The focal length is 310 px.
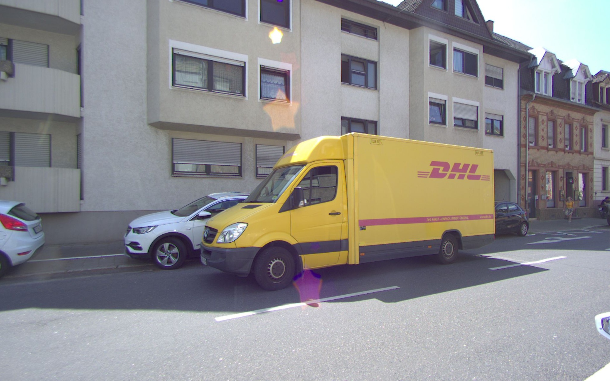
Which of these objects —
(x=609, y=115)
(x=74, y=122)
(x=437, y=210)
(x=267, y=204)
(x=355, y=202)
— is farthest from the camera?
(x=609, y=115)

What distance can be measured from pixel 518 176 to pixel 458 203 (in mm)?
15781

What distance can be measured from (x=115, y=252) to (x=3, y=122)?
18.8 feet

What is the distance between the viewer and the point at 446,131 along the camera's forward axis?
16.0 metres

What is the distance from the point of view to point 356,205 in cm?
590

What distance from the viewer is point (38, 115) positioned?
9.28 m

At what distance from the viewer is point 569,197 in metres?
22.5

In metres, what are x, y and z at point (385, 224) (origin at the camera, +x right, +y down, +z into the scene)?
(1.57, 0.60, 6.24)

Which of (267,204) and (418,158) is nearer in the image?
(267,204)

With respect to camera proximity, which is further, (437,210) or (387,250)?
(437,210)

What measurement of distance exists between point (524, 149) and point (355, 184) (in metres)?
19.3

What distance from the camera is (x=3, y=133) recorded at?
9.60 meters

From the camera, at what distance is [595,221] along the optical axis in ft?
60.6

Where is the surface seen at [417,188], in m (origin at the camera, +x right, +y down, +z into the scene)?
(2.36, -0.10, 6.72)

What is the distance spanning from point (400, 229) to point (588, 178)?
85.9 ft

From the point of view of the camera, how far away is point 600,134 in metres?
25.1

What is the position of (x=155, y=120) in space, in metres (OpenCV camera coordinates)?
(-4.87, -2.24, 10.04)

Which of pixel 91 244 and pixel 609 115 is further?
pixel 609 115

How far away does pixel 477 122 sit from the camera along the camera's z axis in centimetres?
1715

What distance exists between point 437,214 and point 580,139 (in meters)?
24.7

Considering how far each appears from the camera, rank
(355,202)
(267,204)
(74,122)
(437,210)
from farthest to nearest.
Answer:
(74,122)
(437,210)
(355,202)
(267,204)

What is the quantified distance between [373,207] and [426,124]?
35.8 ft

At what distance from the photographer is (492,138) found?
736 inches
